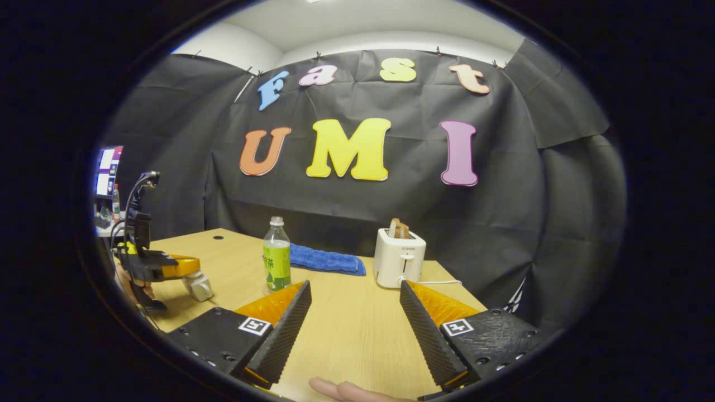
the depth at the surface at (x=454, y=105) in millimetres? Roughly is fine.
599 millimetres

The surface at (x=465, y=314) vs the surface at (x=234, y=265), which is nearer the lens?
the surface at (x=465, y=314)

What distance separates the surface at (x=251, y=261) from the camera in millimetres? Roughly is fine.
514 millimetres

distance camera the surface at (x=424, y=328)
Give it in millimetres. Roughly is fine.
77 millimetres

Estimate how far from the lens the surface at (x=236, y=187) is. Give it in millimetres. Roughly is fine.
883 millimetres

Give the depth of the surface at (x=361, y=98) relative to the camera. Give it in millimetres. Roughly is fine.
721 millimetres

